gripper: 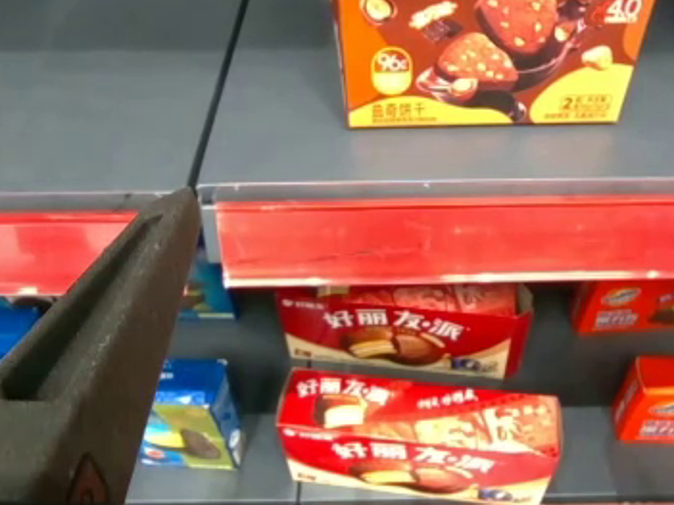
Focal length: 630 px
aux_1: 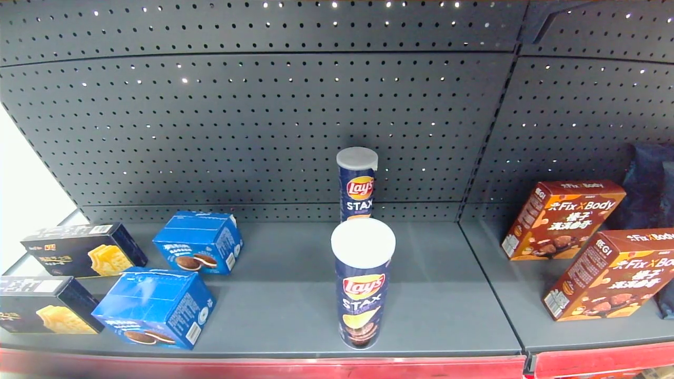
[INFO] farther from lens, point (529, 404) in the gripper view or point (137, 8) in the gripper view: point (529, 404) in the gripper view
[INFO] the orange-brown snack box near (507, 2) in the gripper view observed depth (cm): 25.4
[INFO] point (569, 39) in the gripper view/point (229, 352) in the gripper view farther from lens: point (229, 352) in the gripper view
